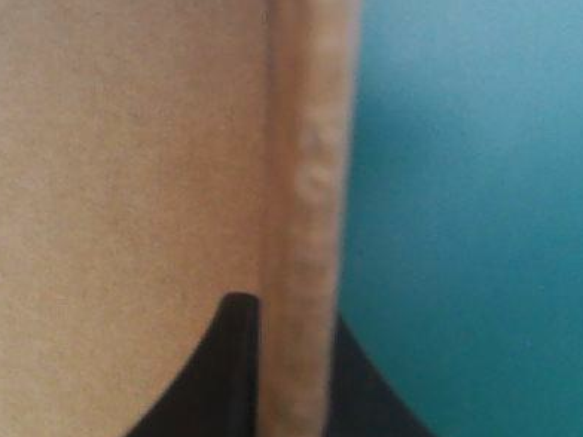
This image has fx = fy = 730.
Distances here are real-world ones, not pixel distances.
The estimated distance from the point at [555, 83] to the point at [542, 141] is 0.014 m.
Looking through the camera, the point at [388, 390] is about 0.092 m away.
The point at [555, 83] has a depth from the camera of 0.176 m.
